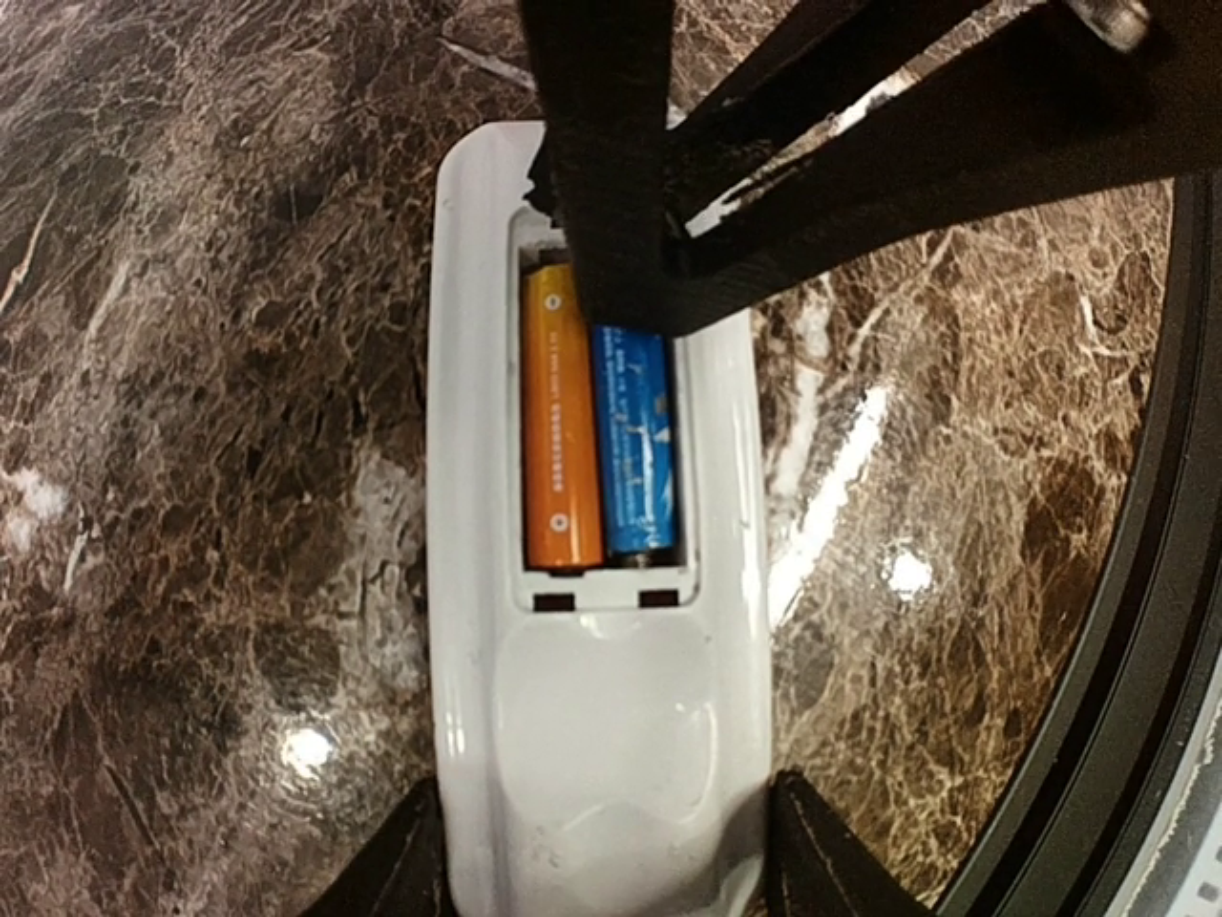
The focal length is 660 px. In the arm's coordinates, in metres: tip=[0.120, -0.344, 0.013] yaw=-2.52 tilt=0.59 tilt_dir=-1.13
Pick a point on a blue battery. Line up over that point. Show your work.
Blue battery: pixel (631, 358)
Where the gripper would land: (610, 808)
Error right in the image ≈ 0.002 m
Error up in the image ≈ 0.066 m
Image right, in the arm's axes = (cos(yaw), sin(yaw)) = (cos(-2.52), sin(-2.52)) = (-0.813, -0.582)
Image up, in the arm's axes = (-sin(yaw), cos(yaw)) = (0.582, -0.813)
Move = error right × image right + error up × image up = 0.002 × (-0.813, -0.582) + 0.066 × (0.582, -0.813) = (0.037, -0.055) m
Goal = tip + move = (0.120, -0.344) + (0.037, -0.055) = (0.157, -0.399) m
Distance to move = √(0.037² + (-0.055)²) = 0.066 m
Lined up before the move (within 0.02 m)? 0.066 ≥ 0.02, so no
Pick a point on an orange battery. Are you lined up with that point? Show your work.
Orange battery: pixel (558, 390)
Where the gripper would land: (610, 808)
Error right in the image ≈ -0.007 m
Error up in the image ≈ 0.062 m
Image right, in the arm's axes = (cos(yaw), sin(yaw)) = (cos(-2.52), sin(-2.52)) = (-0.813, -0.582)
Image up, in the arm's axes = (-sin(yaw), cos(yaw)) = (0.582, -0.813)
Move = error right × image right + error up × image up = -0.007 × (-0.813, -0.582) + 0.062 × (0.582, -0.813) = (0.042, -0.046) m
Goal = tip + move = (0.120, -0.344) + (0.042, -0.046) = (0.162, -0.390) m
Distance to move = √(0.042² + (-0.046)²) = 0.062 m
Lined up (within 0.02 m)? 0.062 ≥ 0.02, so no
